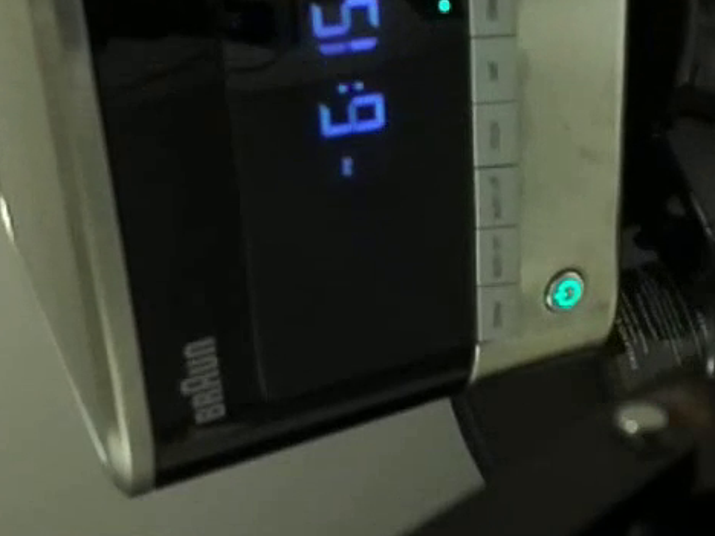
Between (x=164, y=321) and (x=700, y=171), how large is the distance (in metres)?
0.161

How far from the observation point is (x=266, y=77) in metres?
0.252

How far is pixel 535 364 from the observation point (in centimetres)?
32.4

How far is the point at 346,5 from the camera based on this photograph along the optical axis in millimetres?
249

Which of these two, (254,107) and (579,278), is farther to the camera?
(579,278)

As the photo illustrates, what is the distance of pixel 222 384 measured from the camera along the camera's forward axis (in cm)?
28.4

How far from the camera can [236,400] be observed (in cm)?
28.8

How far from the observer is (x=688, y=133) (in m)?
0.333

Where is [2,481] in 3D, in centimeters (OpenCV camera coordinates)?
(-20.6, 12.7, 73.7)

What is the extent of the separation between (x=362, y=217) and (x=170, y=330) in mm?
51

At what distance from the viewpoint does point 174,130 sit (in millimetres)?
252

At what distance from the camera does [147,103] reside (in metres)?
0.247

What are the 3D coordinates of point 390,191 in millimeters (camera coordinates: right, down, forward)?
(8, -19, 276)

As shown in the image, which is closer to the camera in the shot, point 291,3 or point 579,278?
point 291,3

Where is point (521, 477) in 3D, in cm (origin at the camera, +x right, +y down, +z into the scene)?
(1.6, 2.1, 11.0)

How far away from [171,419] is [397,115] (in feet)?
0.296

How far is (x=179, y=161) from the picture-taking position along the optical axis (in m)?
0.255

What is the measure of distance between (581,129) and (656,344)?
0.292 ft

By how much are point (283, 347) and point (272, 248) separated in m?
0.028

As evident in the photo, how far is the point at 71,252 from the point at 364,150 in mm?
68
